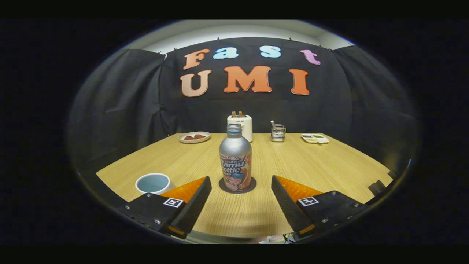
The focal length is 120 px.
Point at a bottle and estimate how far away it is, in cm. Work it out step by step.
Pixel: (235, 161)
Opposite edges: (220, 157), (251, 157)
Size in pixels = 251 − 220 = 31 px
Actual size ≈ 6.7 cm
Depth = focal length × actual size ÷ size in pixels = 120 × 6.7 ÷ 31 = 25.9 cm
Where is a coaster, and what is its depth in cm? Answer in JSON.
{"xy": [223, 187], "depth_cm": 28.0}
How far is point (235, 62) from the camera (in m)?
0.823
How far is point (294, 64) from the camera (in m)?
0.740
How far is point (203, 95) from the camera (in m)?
0.944
